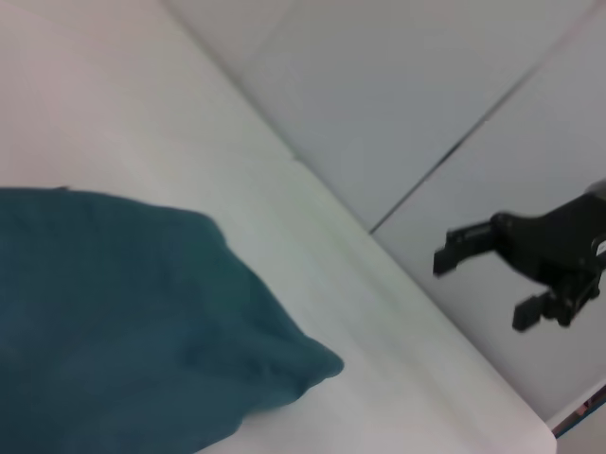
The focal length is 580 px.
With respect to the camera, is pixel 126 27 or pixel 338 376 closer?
pixel 338 376

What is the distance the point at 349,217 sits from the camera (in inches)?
37.22

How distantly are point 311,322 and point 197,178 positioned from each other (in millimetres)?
207

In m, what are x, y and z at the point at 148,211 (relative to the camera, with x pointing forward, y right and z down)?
(0.510, -0.131, -0.016)

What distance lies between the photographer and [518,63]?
842 millimetres

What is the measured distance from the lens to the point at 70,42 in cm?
67.9

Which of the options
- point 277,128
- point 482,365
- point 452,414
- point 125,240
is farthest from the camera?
point 277,128

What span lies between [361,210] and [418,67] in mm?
244

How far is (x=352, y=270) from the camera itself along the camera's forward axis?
0.767 m

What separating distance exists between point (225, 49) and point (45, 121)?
630mm

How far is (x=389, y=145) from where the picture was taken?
937 mm

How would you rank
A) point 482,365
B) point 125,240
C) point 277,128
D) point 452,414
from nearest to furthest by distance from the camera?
point 125,240 < point 452,414 < point 482,365 < point 277,128

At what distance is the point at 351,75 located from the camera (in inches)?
37.88

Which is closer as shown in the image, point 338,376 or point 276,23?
point 338,376

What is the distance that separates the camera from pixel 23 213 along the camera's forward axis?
1.277 feet

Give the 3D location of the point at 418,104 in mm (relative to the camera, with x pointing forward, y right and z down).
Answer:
(913, 191, -198)

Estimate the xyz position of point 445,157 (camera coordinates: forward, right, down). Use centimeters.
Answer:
(89.7, 23.1, -11.3)

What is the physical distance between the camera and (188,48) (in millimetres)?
1042

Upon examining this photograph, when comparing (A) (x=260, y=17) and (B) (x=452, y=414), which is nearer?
(B) (x=452, y=414)

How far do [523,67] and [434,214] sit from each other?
247 mm

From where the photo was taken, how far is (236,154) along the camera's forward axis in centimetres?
79.2

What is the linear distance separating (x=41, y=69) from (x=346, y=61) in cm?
52.9

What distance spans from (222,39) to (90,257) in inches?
30.57
